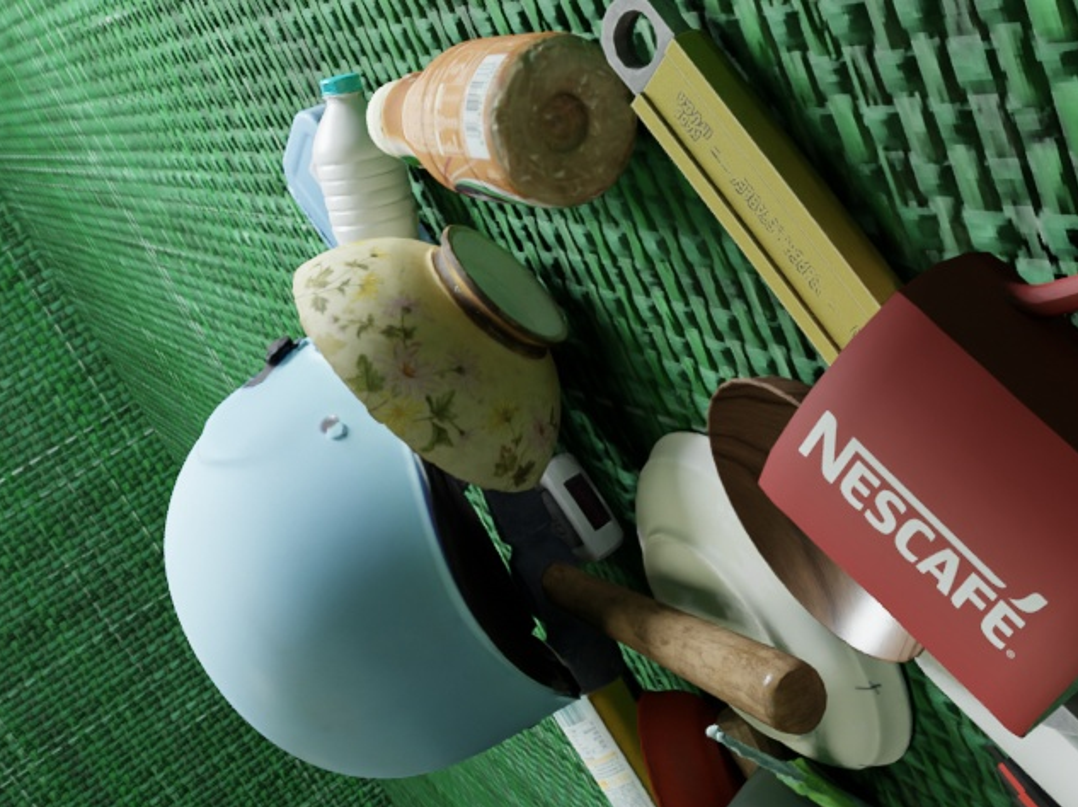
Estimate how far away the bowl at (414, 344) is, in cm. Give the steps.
Endpoints: (302, 330), (568, 330)
Real size ≈ 12.1 cm
Size in the image = 568 - 302 = 266 px
Focal length ≈ 1560 px
Distance = focal length × real size / size in the image = 1560 × 12.1 / 266 = 71.0 cm
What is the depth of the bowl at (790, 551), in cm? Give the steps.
Endpoints: (742, 377), (864, 654)
Real size ≈ 10.9 cm
Size in the image = √((864 - 742)² + (654 - 377)²) = 303 px
Distance = focal length × real size / size in the image = 1560 × 10.9 / 303 = 56.1 cm
